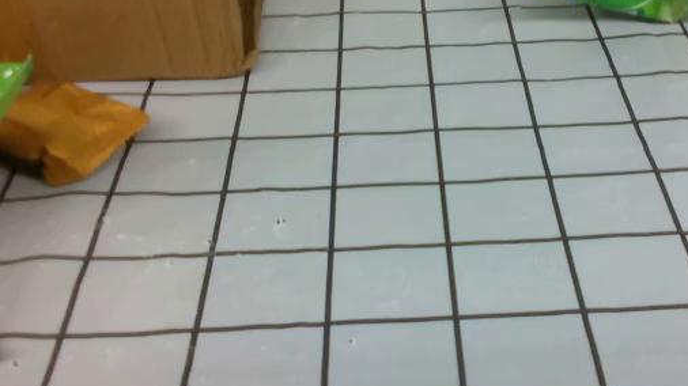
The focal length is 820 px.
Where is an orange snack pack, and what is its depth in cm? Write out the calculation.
Position in the image: (61, 129)
Endpoints: (43, 178), (89, 93)
Apparent size = sqrt((89 - 43)^2 + (178 - 93)^2) = 97 px
Real size ≈ 4.2 cm
Depth = focal length * real size / apparent size = 820 * 4.2 / 97 = 35.5 cm
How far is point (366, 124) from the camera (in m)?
0.394
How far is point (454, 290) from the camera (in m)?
0.315
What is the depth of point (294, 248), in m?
0.332
